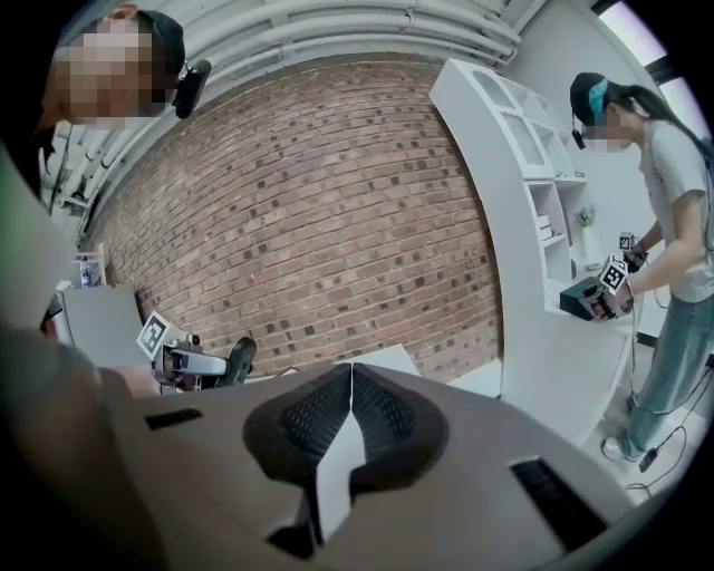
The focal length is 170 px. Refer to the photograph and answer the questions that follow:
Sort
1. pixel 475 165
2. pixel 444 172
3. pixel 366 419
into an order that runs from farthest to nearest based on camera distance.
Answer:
1. pixel 444 172
2. pixel 475 165
3. pixel 366 419

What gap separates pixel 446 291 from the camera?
0.744 metres

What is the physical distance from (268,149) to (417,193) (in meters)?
0.756

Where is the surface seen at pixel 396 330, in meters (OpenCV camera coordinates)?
(0.192, 0.225, 0.748)

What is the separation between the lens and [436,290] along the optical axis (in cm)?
74.1

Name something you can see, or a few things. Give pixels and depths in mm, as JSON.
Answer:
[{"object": "red brick wall", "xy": [312, 202], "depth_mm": 684}]

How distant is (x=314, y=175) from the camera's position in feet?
2.209

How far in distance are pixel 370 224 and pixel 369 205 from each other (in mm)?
86

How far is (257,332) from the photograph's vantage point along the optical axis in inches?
28.53

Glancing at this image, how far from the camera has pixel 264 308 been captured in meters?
0.716

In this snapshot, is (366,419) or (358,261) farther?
(358,261)

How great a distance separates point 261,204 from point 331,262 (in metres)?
0.427

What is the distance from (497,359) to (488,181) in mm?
978

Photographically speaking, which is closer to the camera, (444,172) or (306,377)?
(306,377)

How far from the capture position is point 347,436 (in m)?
0.333

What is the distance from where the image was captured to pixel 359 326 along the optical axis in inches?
29.08

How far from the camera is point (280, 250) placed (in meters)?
0.697

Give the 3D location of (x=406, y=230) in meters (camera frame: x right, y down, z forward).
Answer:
(0.229, -0.229, 0.711)
